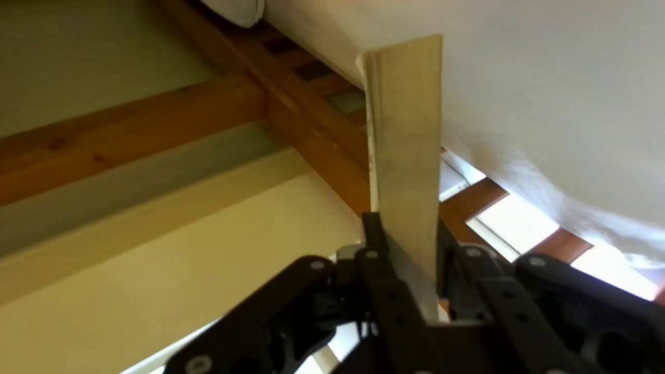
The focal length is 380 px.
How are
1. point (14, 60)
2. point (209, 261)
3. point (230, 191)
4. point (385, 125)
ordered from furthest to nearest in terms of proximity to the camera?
point (14, 60) > point (230, 191) > point (209, 261) > point (385, 125)

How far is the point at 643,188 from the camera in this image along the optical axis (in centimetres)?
29.3

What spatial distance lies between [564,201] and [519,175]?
0.154 ft

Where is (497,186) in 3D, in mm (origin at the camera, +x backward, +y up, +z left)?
(-443, 4, -189)

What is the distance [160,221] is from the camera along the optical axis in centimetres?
49.4

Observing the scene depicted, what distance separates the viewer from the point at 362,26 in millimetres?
463

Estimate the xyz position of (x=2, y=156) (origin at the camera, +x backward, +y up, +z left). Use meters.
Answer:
(-0.419, 0.037, 0.365)

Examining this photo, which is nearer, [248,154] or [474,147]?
[474,147]

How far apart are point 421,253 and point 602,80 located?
0.791ft

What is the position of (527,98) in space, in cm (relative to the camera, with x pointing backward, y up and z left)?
(-33.3, 7.9, -16.7)

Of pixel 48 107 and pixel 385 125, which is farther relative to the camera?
pixel 48 107

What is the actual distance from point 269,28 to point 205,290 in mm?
429

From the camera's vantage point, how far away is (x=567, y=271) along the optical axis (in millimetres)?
115

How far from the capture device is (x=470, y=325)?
9.6 cm

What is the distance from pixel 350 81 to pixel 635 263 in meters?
0.39

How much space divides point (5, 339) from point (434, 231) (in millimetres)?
481

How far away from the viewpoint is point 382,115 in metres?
0.13

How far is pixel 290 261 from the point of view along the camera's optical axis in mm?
464

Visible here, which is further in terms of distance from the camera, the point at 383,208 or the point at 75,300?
the point at 75,300

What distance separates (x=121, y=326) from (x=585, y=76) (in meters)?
0.49

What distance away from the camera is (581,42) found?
0.934 feet

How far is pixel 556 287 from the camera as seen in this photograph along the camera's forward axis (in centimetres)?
11.0

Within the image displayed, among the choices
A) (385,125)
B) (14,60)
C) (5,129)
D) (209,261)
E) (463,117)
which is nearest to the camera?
(385,125)
